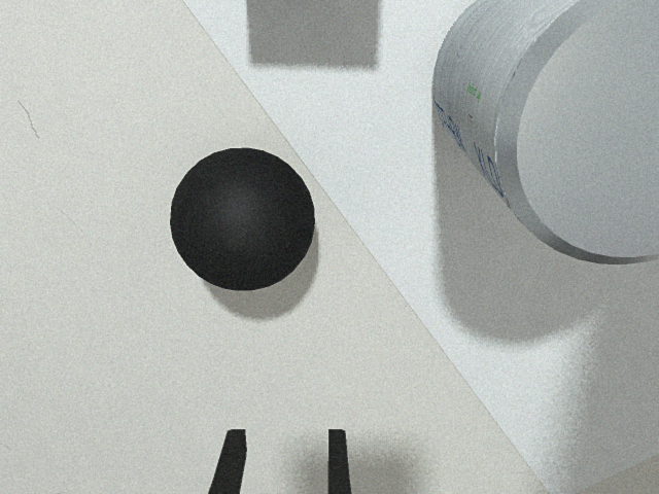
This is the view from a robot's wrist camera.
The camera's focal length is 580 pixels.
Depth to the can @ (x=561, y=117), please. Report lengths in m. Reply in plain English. Approximately 0.141 m.
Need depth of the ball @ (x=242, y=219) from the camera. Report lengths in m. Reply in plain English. 0.209 m, roughly.
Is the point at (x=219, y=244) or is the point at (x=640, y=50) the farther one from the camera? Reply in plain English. Looks like the point at (x=219, y=244).
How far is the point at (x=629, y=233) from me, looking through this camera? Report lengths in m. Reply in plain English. 0.153 m.
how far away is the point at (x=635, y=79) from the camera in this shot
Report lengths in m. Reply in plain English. 0.137 m or so.
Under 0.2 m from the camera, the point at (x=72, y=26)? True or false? false
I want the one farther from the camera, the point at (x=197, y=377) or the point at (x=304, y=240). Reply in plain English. The point at (x=197, y=377).
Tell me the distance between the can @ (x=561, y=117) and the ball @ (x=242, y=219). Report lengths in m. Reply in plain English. Around 0.113 m.
